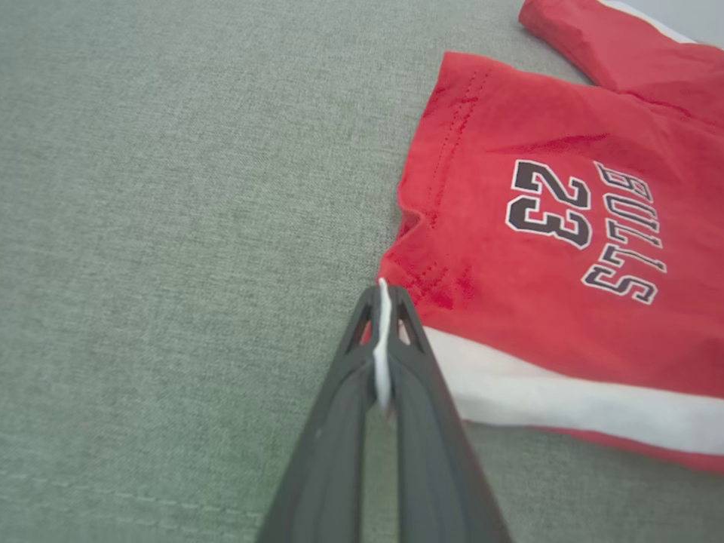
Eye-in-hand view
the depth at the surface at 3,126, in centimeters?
Approx. 15.1 centimeters.
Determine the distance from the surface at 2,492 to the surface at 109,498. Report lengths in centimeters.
Approx. 2.9 centimeters.
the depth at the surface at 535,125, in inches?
Approx. 6.3 inches.
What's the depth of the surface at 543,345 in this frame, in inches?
Approx. 4.4 inches.
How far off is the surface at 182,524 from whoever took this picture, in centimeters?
Approx. 9.4 centimeters.
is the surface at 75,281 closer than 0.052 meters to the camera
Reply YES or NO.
NO.
